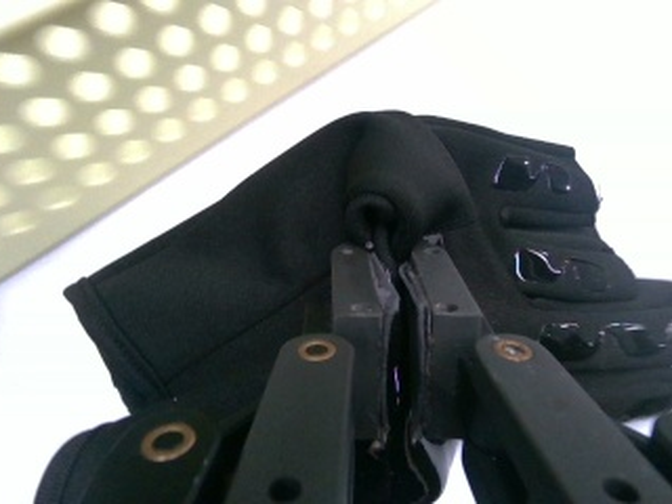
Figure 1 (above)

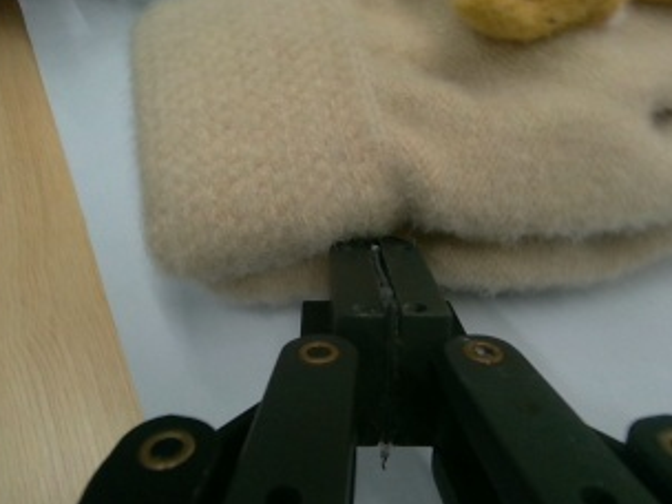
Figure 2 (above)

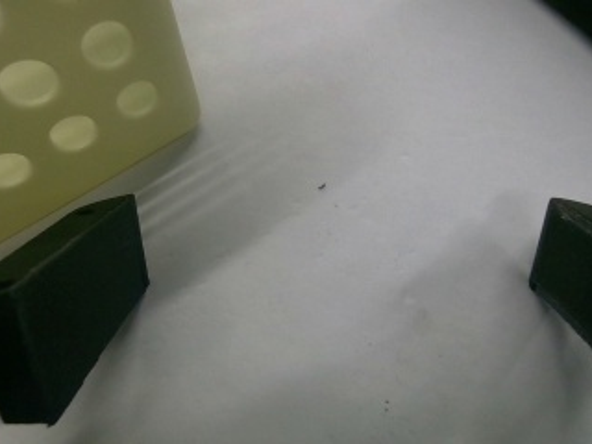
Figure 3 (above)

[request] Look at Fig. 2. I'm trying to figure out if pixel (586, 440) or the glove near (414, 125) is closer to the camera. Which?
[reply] pixel (586, 440)
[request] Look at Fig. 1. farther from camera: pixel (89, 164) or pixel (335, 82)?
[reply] pixel (335, 82)
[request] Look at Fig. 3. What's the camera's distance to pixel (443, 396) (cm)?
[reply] 8.5 cm
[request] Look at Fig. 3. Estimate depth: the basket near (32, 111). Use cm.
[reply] 7.7 cm
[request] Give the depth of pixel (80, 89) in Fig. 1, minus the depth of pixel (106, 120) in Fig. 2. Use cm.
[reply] -2.4 cm
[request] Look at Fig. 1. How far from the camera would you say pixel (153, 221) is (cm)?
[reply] 18.0 cm
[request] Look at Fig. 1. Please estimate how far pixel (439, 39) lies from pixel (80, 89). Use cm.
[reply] 16.1 cm
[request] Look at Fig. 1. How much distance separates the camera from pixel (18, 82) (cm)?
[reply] 12.6 cm
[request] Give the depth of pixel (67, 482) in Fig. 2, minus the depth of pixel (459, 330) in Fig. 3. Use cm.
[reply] 3.3 cm
